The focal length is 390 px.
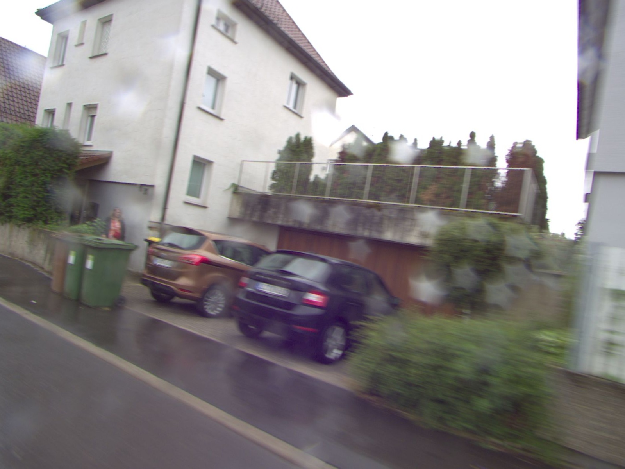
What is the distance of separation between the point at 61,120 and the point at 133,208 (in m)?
5.81

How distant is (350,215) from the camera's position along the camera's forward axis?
9.88m

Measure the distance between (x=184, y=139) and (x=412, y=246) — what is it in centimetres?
678

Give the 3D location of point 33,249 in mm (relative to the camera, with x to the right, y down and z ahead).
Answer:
(-6197, 336, 8770)

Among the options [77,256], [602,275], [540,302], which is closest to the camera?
[602,275]

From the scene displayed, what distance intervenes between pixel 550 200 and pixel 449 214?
15.4ft

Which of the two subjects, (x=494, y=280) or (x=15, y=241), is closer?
(x=494, y=280)

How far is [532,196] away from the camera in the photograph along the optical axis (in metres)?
8.59

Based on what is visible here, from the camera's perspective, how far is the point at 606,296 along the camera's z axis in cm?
300

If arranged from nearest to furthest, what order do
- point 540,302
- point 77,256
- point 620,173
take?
point 620,173, point 540,302, point 77,256

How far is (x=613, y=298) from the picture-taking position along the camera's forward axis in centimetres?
295

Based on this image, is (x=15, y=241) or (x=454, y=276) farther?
(x=15, y=241)

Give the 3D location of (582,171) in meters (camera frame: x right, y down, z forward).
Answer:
(3.63, -0.81, 5.10)

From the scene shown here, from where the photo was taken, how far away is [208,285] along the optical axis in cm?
697

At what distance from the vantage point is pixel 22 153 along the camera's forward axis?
9.24m

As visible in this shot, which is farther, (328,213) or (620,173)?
(328,213)

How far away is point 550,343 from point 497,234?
7.18ft

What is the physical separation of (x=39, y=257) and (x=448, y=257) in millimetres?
8511

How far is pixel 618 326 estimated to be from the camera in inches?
116

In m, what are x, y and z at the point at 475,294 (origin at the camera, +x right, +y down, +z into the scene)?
(2.44, 0.86, 5.66)

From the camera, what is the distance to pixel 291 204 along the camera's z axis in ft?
36.2

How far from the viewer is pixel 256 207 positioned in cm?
1179

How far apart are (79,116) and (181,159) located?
4977mm
